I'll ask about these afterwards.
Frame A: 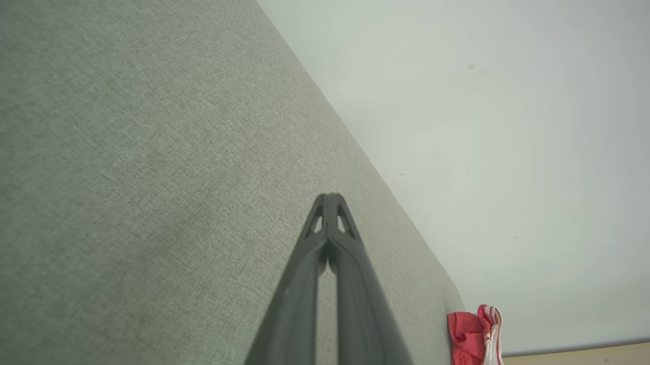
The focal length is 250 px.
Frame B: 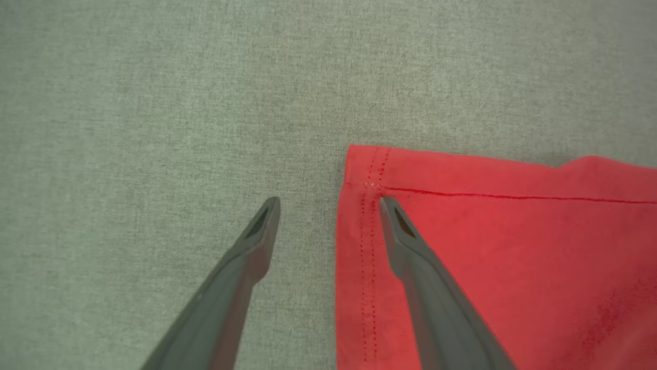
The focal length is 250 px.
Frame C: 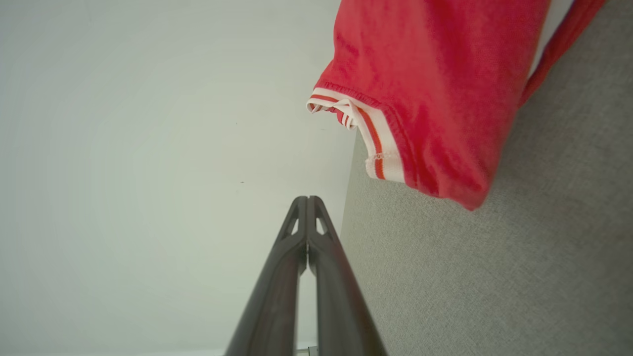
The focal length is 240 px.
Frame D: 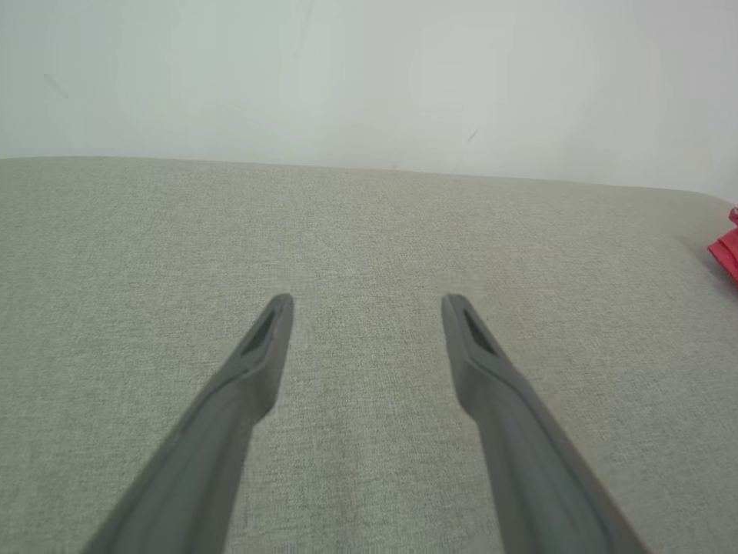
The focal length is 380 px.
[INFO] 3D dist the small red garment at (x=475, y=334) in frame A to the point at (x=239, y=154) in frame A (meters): 0.471
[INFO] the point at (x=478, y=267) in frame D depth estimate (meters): 0.294
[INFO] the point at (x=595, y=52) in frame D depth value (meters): 0.526
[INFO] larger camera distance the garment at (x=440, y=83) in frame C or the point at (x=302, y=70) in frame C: point at (x=302, y=70) in frame C
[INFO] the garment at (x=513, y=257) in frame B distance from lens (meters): 0.113
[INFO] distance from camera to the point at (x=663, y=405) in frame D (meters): 0.235
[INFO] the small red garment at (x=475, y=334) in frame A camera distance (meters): 0.396
